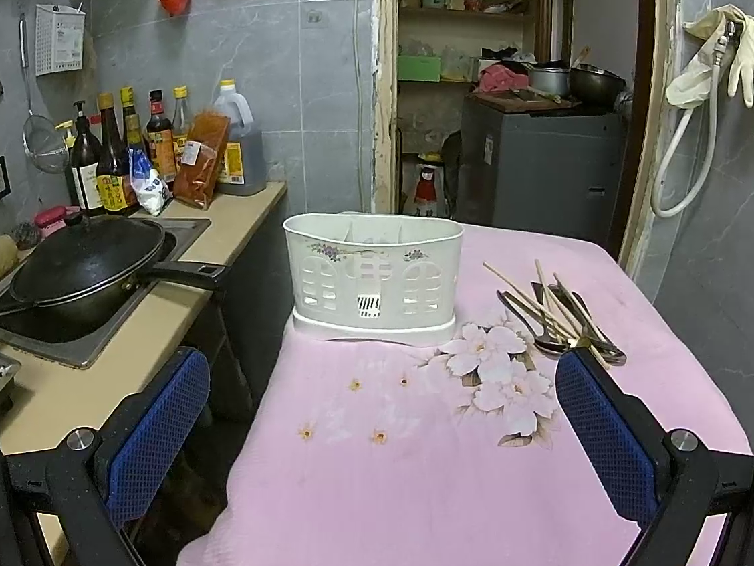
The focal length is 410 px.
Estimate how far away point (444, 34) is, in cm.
199.4
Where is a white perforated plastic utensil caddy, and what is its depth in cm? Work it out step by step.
Location: (367, 276)
Opposite edges: (291, 272), (455, 283)
Span in pixels = √((455 − 291)² + (283 − 272)²) = 164 px
Physical span ≈ 17.5 cm
Depth = focal length × physical span ÷ span in pixels = 410 × 17.5 ÷ 164 = 43.8 cm
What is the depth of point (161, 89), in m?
0.859
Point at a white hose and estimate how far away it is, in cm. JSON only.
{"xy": [675, 143], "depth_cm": 73.3}
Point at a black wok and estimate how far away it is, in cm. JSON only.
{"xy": [92, 263], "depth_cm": 51.1}
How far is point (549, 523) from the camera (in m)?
0.234
